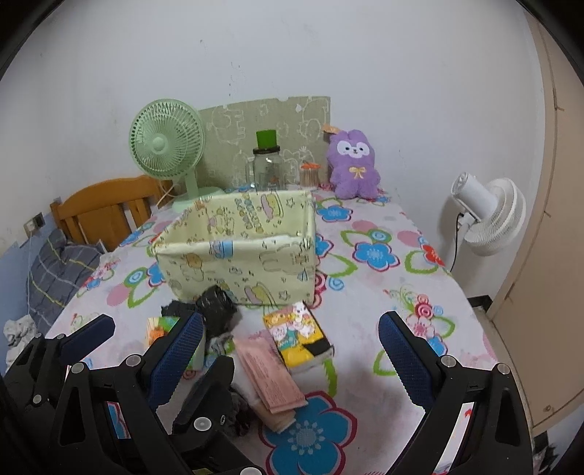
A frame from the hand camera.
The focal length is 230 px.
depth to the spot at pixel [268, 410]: 6.1 inches
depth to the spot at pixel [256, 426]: 6.1 inches
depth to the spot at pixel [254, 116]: 23.5 inches
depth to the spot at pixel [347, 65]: 19.1 inches
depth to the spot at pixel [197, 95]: 21.7 inches
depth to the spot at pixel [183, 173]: 20.2 inches
